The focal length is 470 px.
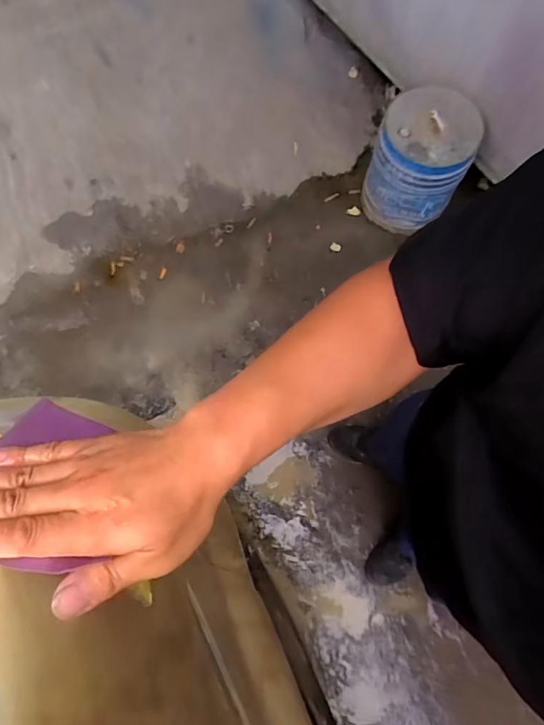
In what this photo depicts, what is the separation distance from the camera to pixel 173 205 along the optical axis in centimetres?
159.8

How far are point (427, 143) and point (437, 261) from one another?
1.112 metres

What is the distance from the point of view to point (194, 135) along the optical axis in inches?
59.15

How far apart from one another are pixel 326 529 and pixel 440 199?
99.7cm

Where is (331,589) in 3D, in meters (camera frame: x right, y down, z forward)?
(0.158, 0.599, 1.262)

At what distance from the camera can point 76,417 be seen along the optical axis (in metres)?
0.375

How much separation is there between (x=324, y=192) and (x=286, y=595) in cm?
126.9

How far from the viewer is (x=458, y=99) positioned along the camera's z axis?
1.269 m

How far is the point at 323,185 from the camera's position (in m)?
1.637

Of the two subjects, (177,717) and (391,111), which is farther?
(391,111)

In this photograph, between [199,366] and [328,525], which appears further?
[199,366]

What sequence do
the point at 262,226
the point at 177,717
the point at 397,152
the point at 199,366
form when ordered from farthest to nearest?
the point at 262,226
the point at 199,366
the point at 397,152
the point at 177,717

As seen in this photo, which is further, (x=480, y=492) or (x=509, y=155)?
(x=509, y=155)

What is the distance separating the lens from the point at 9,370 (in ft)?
4.725

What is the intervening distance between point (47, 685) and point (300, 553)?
3.709 feet

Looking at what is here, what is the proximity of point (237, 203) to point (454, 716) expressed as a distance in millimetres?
1589

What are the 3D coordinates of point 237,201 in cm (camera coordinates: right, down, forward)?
(-11.7, -54.5, 159.7)

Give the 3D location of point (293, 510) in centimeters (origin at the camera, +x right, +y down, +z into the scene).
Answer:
(6.0, 41.0, 131.8)

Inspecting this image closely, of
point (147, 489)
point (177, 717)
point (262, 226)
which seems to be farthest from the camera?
point (262, 226)

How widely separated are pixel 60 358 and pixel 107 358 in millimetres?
144

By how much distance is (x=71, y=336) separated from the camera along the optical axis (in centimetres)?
150.2

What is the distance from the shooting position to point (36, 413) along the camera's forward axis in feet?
1.187

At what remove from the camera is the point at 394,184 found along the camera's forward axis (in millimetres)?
1367
